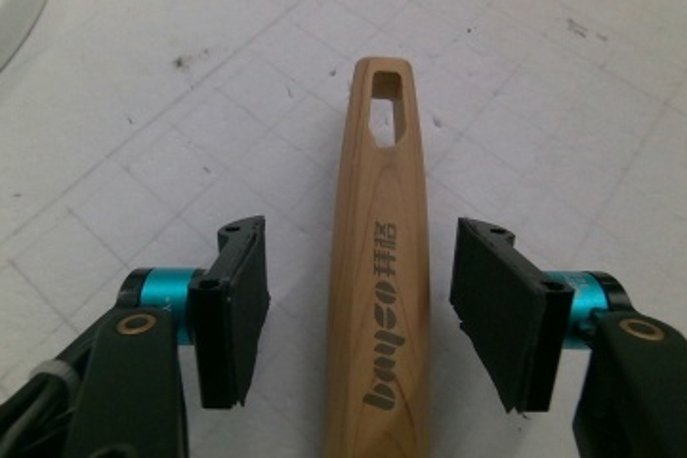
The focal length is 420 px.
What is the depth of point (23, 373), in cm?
10.3
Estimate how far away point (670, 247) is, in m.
0.122
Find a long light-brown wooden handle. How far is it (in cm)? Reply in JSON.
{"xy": [378, 277], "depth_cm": 9.2}
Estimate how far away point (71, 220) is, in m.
0.119
